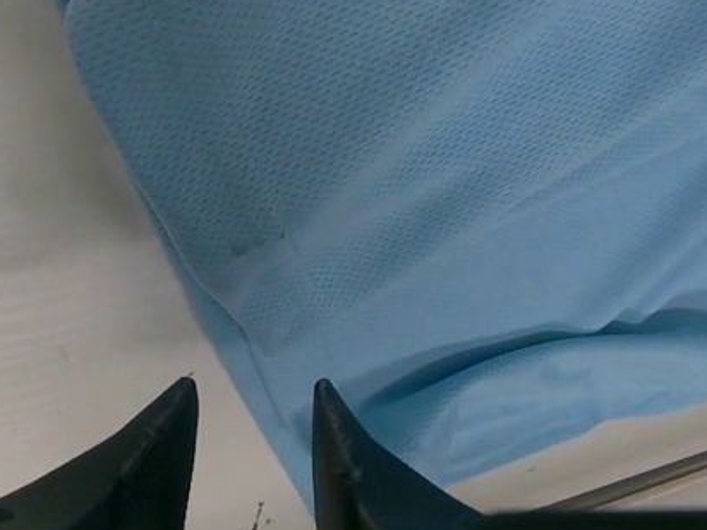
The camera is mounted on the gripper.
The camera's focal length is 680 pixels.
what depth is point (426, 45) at 148 millimetres
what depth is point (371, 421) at 243 millimetres
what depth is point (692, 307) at 280 millimetres
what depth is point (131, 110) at 133 millimetres
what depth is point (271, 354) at 197 millimetres
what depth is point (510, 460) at 303 millimetres
